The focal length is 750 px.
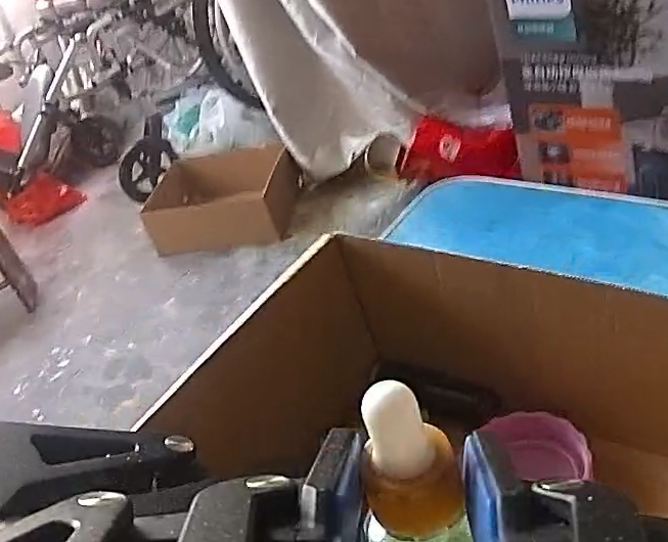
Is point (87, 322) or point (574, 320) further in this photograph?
point (87, 322)

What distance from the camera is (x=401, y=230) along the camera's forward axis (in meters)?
0.651

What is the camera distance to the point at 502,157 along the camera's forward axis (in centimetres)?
142.1

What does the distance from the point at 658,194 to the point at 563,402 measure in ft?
2.792

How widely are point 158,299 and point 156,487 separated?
4.703 ft

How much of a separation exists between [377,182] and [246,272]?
346 millimetres

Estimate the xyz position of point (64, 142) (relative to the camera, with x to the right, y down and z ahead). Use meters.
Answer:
(-0.769, -0.361, 2.076)

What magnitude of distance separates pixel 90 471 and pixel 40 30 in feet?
6.688

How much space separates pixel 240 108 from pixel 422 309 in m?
1.447

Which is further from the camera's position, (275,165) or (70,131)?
(70,131)

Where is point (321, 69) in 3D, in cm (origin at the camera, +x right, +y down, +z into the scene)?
(-2.9, -41.3, 154.3)

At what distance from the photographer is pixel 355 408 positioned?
0.493 m

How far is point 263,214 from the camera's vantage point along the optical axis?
5.144 ft

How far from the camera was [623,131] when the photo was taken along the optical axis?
1.111m

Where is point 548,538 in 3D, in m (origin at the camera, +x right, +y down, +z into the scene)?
(0.026, 0.033, 0.089)

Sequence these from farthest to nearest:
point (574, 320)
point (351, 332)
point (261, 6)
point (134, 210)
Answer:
point (134, 210) → point (261, 6) → point (351, 332) → point (574, 320)

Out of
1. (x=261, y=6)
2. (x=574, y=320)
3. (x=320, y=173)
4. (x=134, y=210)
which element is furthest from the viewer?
(x=134, y=210)

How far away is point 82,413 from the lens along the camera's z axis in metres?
1.367

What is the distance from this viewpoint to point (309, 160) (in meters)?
1.659

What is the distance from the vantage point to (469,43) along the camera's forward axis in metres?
1.554

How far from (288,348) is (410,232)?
0.781ft

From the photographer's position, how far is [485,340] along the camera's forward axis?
42.4cm

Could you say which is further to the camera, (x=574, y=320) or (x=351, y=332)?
(x=351, y=332)
